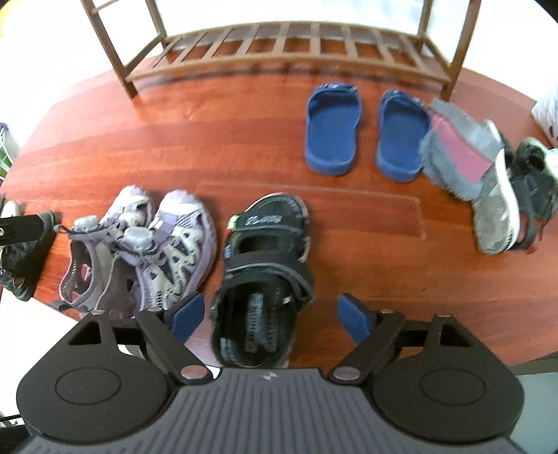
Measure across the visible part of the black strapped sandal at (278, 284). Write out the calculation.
Actual span ≈ 7.2 cm
Opposite edges: (222, 273), (312, 291)
Span in pixels = √((312 − 222)² + (291 − 273)²) = 92 px
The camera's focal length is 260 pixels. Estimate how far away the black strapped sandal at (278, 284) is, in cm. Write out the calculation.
Depth = focal length × actual span ÷ span in pixels = 260 × 7.2 ÷ 92 = 20.3 cm
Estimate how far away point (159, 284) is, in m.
0.227
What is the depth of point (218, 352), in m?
0.189
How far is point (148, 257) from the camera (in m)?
0.217
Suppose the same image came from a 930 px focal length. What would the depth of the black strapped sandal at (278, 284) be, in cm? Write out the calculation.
Depth = focal length × actual span ÷ span in pixels = 930 × 7.2 ÷ 92 = 72.8 cm
